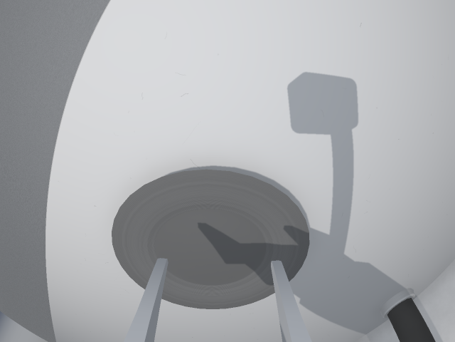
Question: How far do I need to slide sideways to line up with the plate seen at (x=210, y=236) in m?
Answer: 0.010m left.

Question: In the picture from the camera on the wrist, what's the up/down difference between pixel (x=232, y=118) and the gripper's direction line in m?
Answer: 0.076m up.

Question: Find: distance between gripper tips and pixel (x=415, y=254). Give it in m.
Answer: 0.361m.

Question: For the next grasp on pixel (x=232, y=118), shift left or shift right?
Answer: Right.

